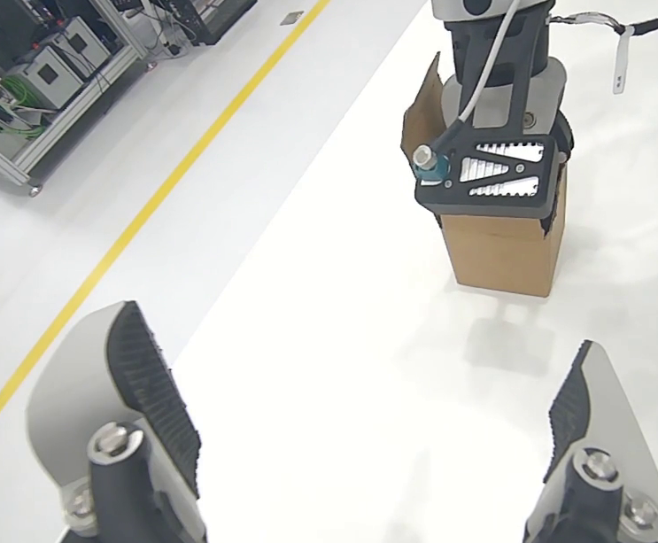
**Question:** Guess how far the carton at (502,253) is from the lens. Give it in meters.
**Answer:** 0.332 m

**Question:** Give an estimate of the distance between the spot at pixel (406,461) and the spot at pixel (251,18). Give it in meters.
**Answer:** 3.047 m

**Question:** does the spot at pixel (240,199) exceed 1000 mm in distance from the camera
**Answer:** yep

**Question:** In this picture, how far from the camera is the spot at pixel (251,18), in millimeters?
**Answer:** 2785 mm

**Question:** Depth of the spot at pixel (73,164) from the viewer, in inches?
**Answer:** 103.4 in

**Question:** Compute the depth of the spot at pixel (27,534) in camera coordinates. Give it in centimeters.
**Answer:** 127.7 cm

